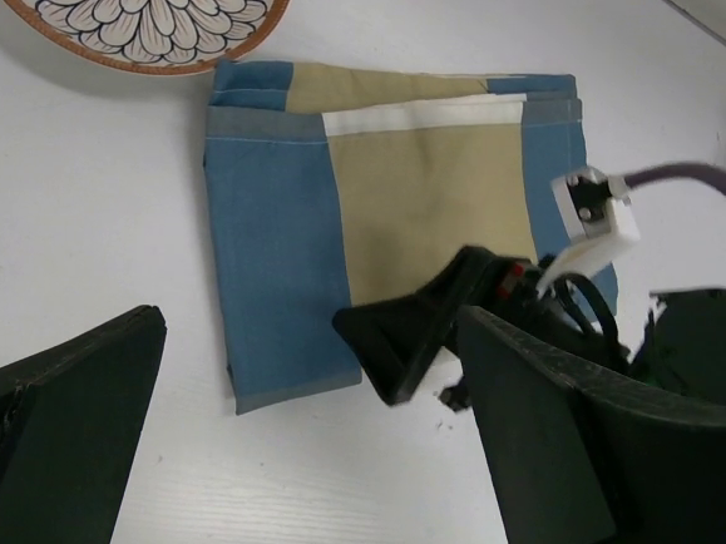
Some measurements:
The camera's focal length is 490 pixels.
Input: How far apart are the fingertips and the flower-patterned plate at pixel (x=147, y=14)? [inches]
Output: around 11.4 inches
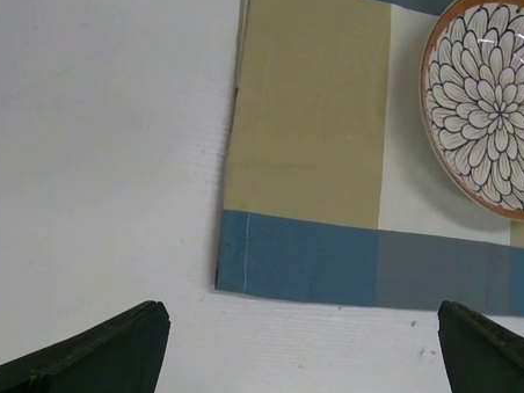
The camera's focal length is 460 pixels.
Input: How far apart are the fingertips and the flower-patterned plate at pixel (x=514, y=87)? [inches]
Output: around 14.8 inches
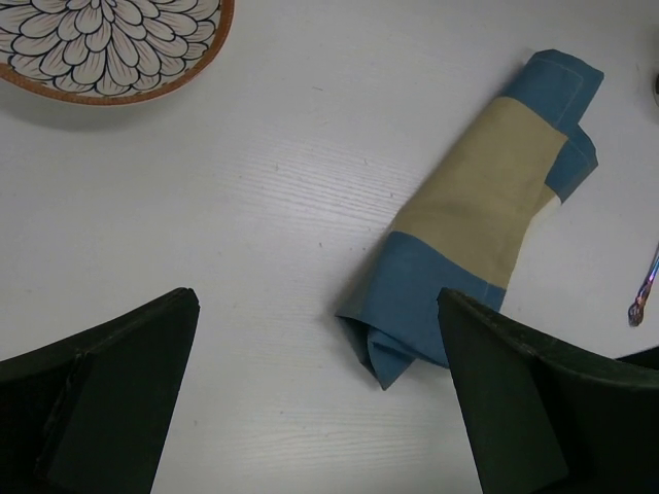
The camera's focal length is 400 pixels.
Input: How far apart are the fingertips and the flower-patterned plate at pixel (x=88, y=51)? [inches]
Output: around 11.6 inches
